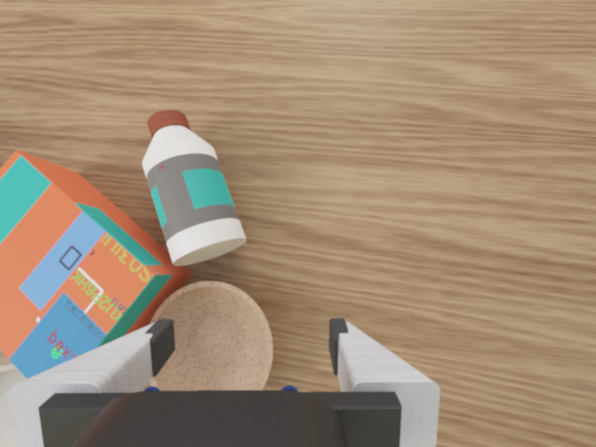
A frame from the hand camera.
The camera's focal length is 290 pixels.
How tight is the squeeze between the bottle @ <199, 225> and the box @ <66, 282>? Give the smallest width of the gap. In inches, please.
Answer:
0.2
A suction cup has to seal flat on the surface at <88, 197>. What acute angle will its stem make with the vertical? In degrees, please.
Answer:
90
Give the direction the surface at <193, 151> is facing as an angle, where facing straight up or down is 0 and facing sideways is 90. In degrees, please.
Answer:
42
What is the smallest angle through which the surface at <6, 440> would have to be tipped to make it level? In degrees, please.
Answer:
0
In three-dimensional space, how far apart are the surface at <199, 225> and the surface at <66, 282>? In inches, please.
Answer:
3.8
